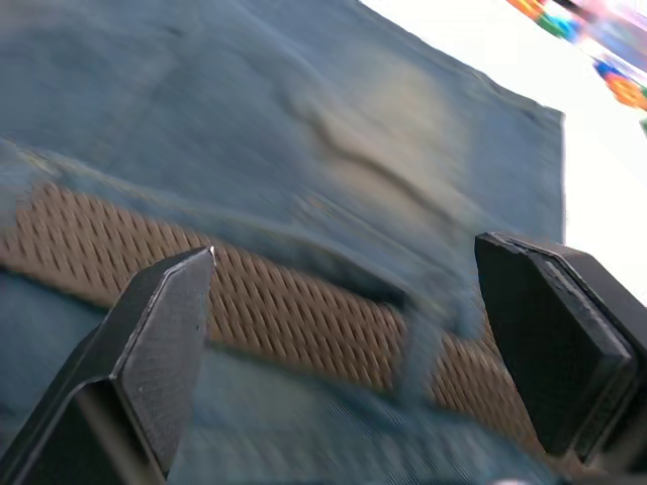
Can you tell how far the spot at x=57, y=91 is from the camera, in millimeters? Answer: 185 mm
Please report the distance between the lens and the spot at x=637, y=250. (Unit: millimeters) Answer: 313 mm
Please estimate how far the spot at x=68, y=125 lies from the spot at x=93, y=384. (Unit: millimeters) Answer: 164 mm
how far away is the spot at x=193, y=192 from the camera in this shot
(Unit: millimeters) Answer: 185 mm
Distance from camera: which is greater, the spot at x=149, y=150 or the spot at x=93, y=384? Answer: the spot at x=149, y=150
Say the depth of the spot at x=286, y=199. (Unit: millimeters) Answer: 201 mm
